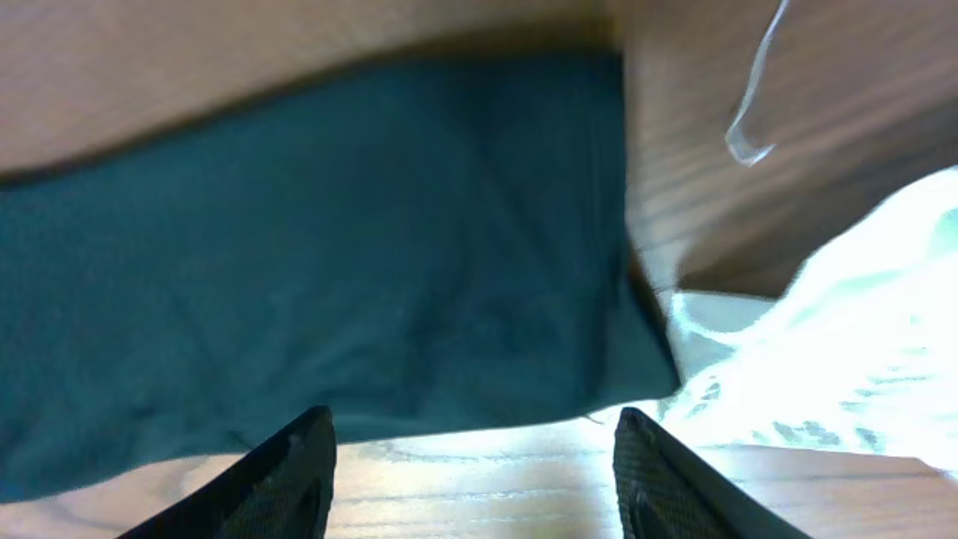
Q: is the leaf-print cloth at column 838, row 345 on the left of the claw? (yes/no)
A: No
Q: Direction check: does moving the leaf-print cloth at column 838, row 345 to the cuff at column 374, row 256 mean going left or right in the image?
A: Left
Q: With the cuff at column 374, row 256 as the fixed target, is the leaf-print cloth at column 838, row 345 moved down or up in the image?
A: Up
